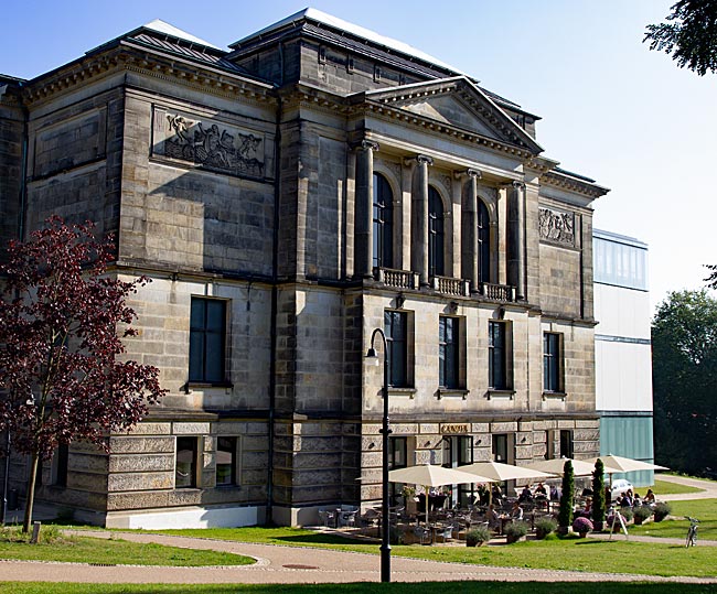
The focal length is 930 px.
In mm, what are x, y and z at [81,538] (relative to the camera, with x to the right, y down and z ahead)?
(-8004, 6970, 26938)

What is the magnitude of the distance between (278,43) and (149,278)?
12058 millimetres

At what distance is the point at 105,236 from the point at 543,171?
24.5m

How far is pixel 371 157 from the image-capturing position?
3825 centimetres

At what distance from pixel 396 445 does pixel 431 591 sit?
1883 cm

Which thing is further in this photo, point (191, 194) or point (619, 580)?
point (191, 194)

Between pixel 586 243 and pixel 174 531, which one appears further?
pixel 586 243

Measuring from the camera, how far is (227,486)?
115 ft

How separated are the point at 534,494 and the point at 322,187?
57.4ft

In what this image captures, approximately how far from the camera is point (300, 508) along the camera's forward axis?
35.5 m

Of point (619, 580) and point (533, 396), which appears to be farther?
point (533, 396)

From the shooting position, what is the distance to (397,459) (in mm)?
38969

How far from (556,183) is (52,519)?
3240cm

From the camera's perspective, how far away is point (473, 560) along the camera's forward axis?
28703mm

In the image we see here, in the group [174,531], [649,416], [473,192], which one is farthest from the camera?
[649,416]

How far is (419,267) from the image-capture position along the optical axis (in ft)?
131

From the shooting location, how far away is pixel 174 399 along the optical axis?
111 ft

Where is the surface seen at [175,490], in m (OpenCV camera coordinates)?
(-6.53, 6.95, 33.41)

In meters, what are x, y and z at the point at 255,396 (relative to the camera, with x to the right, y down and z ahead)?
(-4.00, 3.85, 36.19)

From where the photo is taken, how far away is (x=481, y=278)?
4469 cm

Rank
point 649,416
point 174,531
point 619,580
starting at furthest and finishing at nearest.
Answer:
point 649,416 → point 174,531 → point 619,580

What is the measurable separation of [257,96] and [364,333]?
10.3 meters

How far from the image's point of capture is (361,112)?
3819cm
